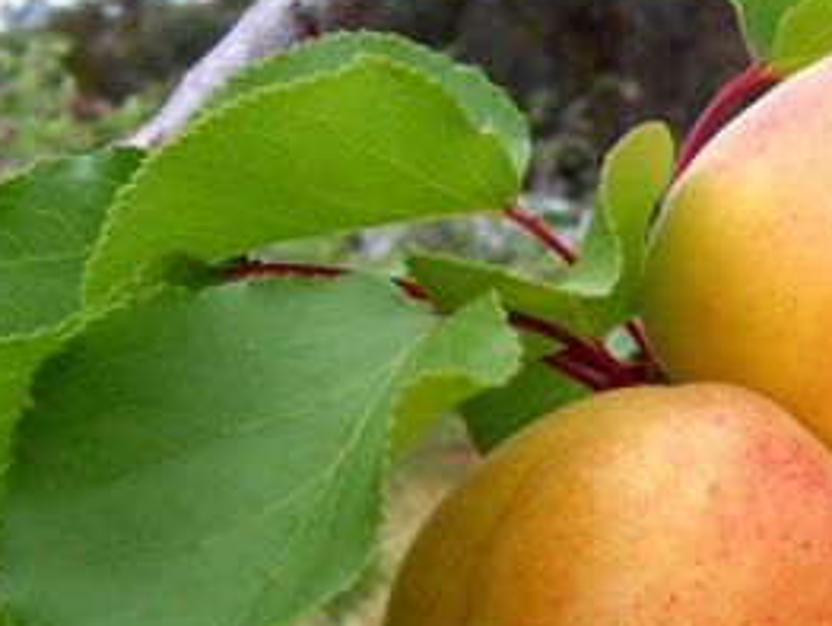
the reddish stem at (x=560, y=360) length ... 3.7 cm
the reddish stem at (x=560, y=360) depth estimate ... 23.0 cm
